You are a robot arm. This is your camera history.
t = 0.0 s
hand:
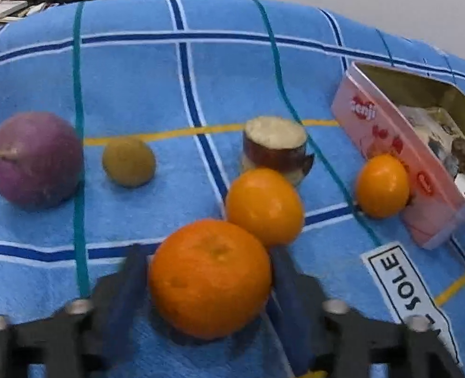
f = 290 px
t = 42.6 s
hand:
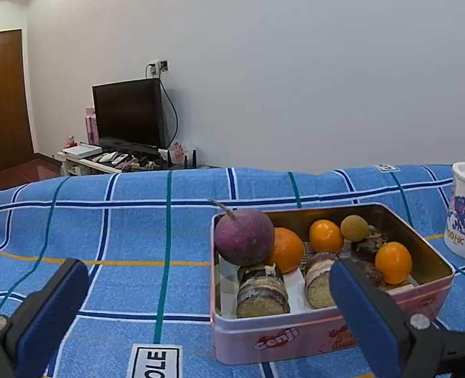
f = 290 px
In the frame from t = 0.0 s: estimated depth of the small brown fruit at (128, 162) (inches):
6
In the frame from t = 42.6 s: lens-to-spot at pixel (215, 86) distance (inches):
60
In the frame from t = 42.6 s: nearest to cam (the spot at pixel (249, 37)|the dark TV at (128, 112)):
spot at pixel (249, 37)
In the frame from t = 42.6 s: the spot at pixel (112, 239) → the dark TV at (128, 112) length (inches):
66
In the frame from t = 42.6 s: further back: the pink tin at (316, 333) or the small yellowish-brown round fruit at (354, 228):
small yellowish-brown round fruit
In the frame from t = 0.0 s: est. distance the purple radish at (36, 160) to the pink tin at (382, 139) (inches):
8
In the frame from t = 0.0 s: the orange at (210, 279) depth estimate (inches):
4
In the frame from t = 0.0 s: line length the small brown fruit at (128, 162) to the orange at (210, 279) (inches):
3
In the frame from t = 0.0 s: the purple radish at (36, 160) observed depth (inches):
4
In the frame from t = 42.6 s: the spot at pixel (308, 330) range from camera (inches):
7
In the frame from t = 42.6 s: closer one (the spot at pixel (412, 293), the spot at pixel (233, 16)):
spot at pixel (412, 293)
